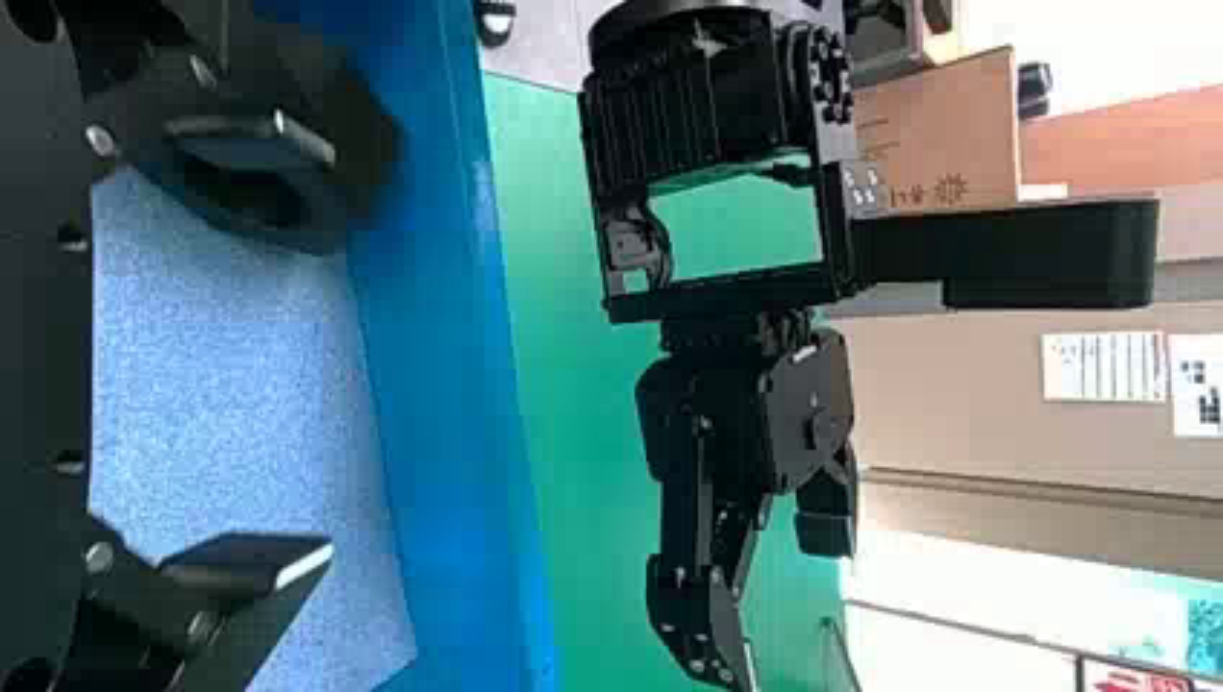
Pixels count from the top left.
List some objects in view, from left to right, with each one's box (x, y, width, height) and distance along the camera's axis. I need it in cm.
cardboard box: [857, 46, 164, 167]; 207.6 cm
white paper sheet: [1041, 332, 127, 72]; 186.7 cm

